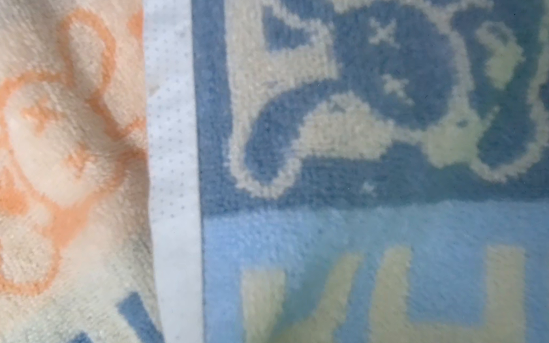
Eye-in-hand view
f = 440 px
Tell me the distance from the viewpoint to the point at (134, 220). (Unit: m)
About 0.116 metres.
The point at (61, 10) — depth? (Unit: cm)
About 12.0 centimetres.
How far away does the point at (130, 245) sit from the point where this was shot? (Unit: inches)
About 4.6 inches.
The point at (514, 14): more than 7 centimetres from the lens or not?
Yes.
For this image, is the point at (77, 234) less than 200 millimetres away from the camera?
Yes.
